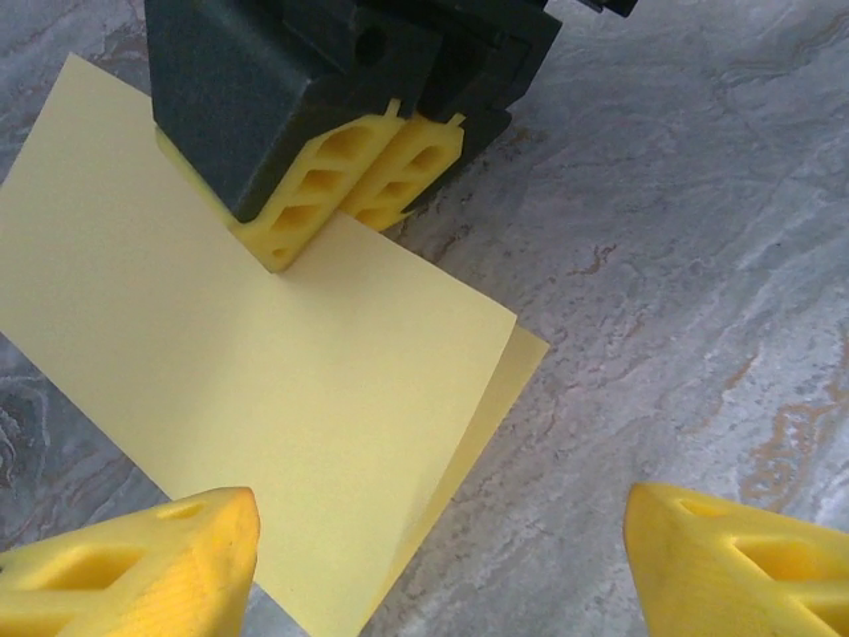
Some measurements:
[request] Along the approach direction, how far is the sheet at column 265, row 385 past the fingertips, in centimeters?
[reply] Something like 5.0 cm.
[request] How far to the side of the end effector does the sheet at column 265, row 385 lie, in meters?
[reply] Something like 0.047 m left.
